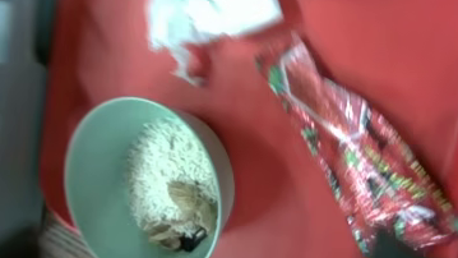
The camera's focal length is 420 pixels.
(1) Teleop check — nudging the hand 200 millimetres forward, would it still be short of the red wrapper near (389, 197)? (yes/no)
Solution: no
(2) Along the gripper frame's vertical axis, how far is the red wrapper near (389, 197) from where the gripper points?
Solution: 74 millimetres down
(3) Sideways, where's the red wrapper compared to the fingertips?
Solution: 98 millimetres right
